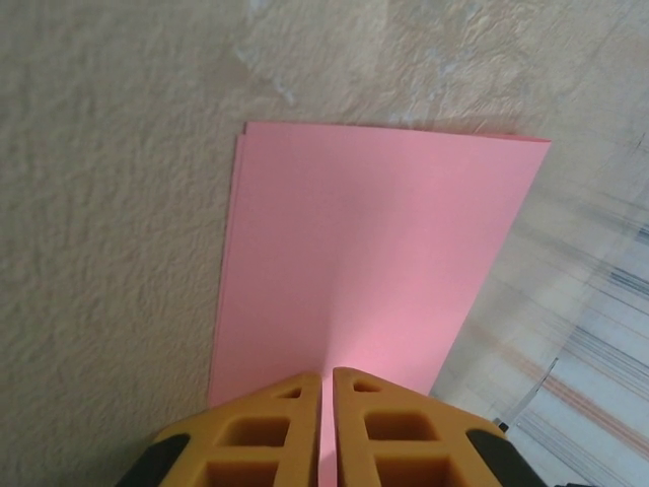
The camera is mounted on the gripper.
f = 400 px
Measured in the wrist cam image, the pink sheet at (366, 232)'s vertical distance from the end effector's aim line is 0.040m up.
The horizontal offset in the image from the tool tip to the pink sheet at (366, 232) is 0.008m to the right.
